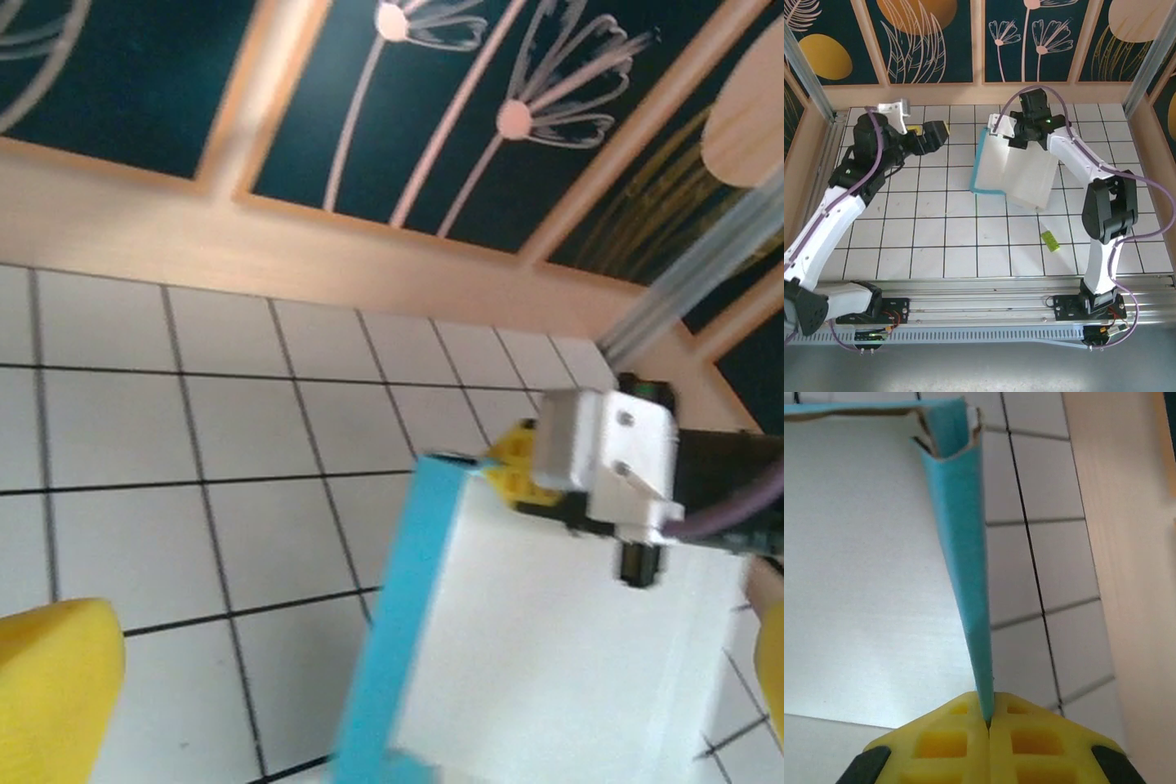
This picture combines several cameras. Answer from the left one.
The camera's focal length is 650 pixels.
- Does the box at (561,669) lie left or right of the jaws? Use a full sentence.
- For alignment with the box at (561,669), the direction of travel is right.
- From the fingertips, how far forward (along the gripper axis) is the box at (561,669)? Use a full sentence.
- For the fingertips to be even with the box at (561,669), the arm must advance 18.5 cm.
